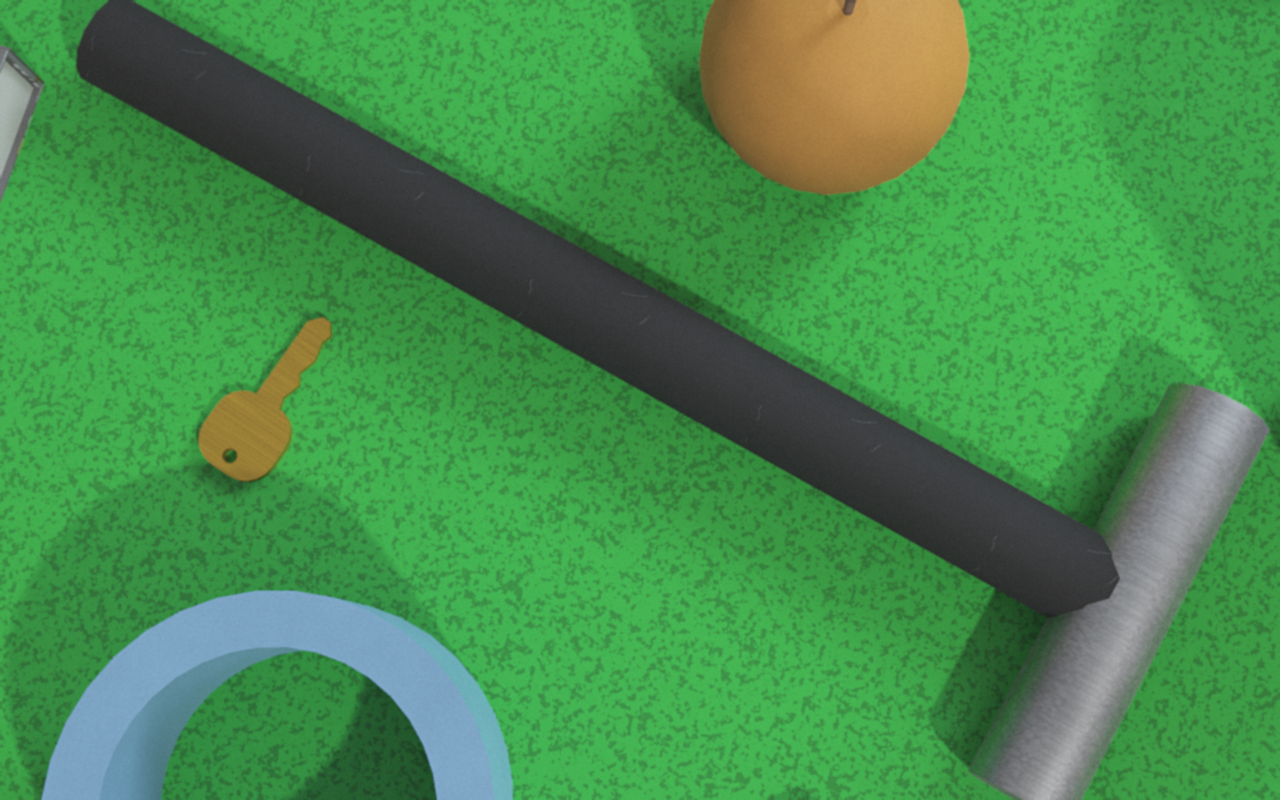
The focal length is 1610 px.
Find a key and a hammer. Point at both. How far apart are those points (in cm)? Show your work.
Key: pixel (261, 413), depth ≈ 41.9 cm
Hammer: pixel (754, 397), depth ≈ 39.7 cm
Difference across the image ≈ 12.6 cm
Depth difference = 41.9 − 39.7 = 2.2 cm
Total distance = √(difference across the image² + depth difference²) = √(12.6² + 2.2²) = 12.8 cm
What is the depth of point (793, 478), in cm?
41.9
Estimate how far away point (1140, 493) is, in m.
0.40
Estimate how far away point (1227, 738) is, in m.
0.41
